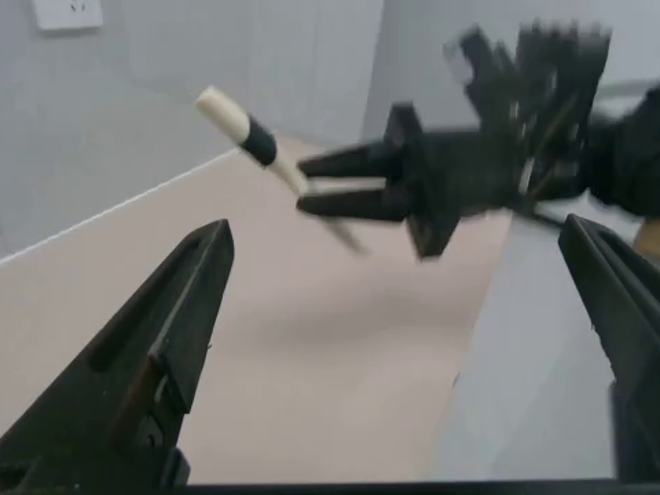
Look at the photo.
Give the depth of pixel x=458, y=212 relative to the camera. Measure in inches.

12.5 inches.

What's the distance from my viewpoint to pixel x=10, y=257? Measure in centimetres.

63.3 centimetres.

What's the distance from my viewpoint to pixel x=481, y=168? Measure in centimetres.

31.3 centimetres.

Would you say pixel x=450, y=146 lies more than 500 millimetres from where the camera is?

No.

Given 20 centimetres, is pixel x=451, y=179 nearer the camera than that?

No.

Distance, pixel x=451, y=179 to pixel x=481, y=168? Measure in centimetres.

2.4 centimetres.

